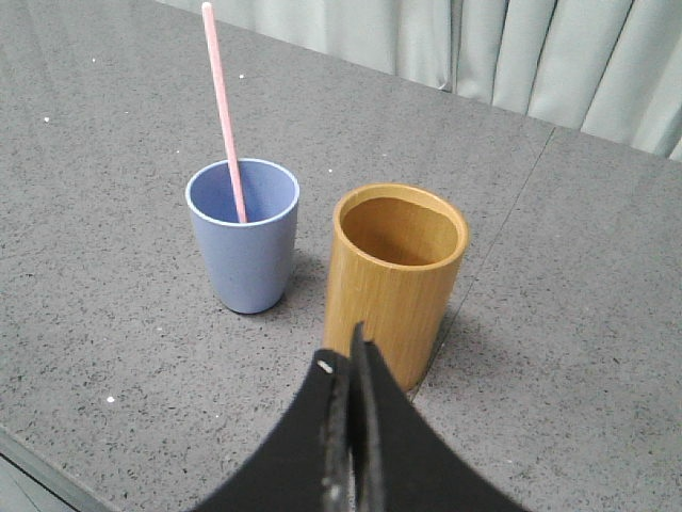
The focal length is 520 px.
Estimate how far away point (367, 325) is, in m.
0.321
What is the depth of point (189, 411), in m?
0.356
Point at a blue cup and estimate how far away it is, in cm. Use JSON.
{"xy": [247, 256], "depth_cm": 36.1}
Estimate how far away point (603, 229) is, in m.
0.540
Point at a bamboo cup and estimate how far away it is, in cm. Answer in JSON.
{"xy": [401, 239], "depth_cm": 36.7}
